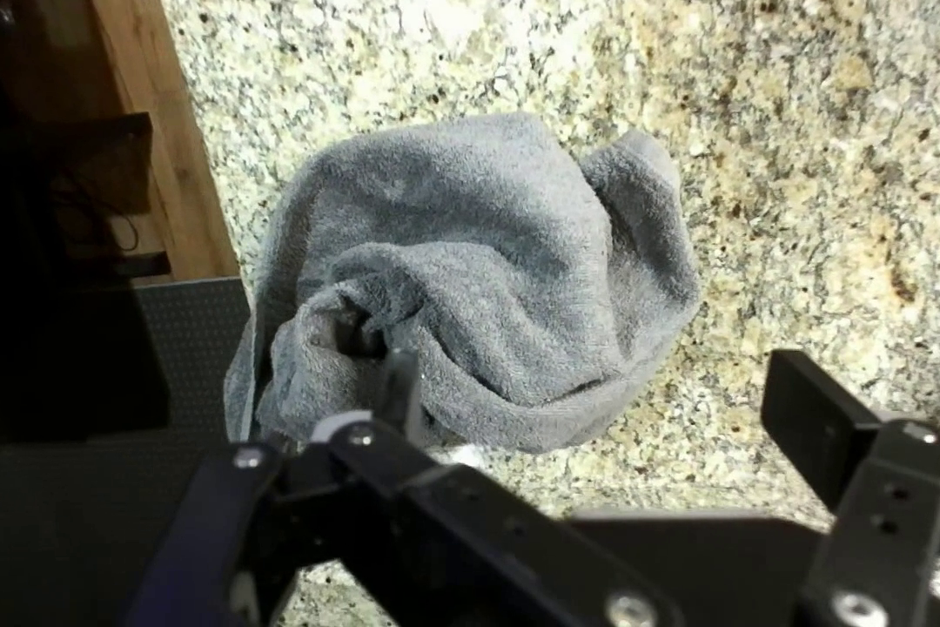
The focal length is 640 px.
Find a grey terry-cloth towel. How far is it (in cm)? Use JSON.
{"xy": [482, 219], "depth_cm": 42.2}
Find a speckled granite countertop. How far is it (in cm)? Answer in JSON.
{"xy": [839, 199], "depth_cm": 43.9}
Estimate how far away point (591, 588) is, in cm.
7.2
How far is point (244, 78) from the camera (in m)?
0.481
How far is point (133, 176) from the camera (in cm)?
149.0
